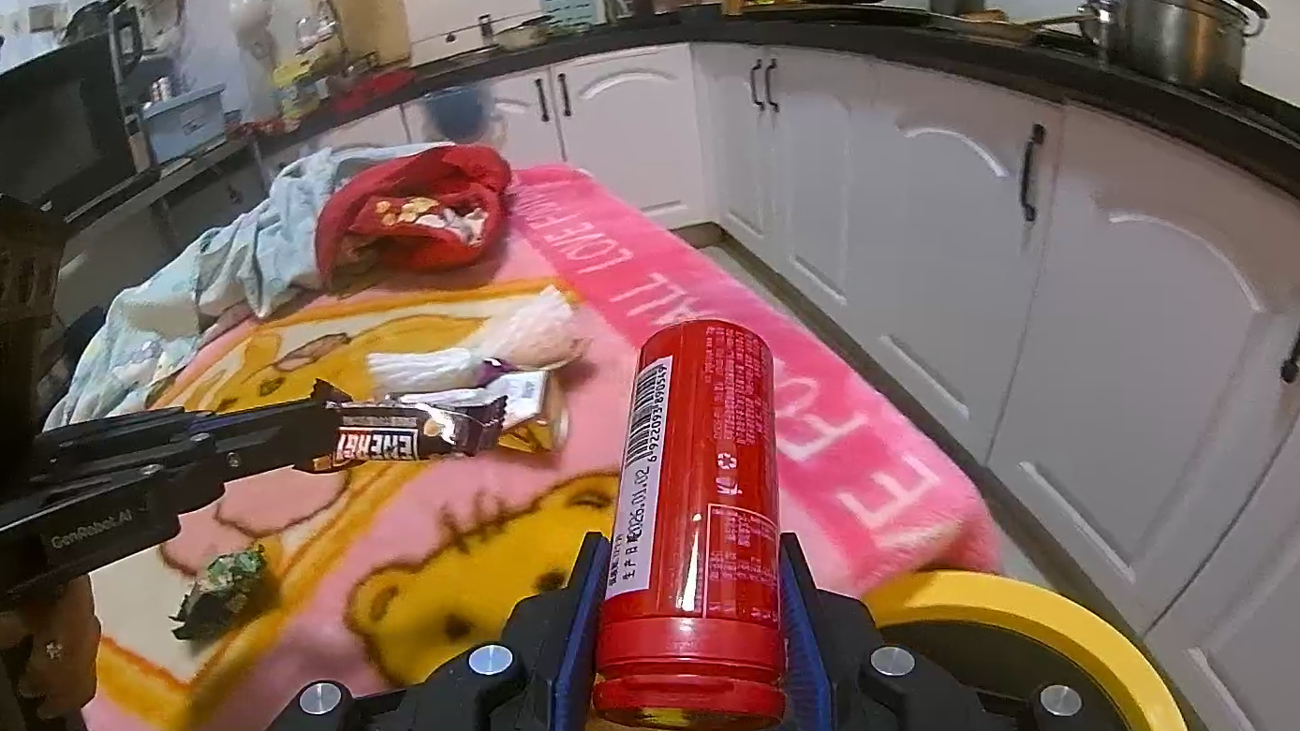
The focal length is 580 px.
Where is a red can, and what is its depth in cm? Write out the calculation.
Location: (697, 518)
Edge pixels: (614, 523), (778, 527)
Span in the image = √((778 − 614)² + (527 − 523)²) = 164 px
Physical span ≈ 3.1 cm
Depth = focal length × physical span / span in the image = 580 × 3.1 / 164 = 11.0 cm
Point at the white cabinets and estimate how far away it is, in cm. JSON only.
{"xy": [1162, 376], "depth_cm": 48.2}
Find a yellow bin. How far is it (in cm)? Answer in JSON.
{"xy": [1052, 620], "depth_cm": 24.2}
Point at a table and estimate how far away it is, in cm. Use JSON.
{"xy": [892, 495], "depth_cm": 26.5}
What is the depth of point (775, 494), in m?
0.116
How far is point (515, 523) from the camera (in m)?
0.272
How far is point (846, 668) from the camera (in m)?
0.079
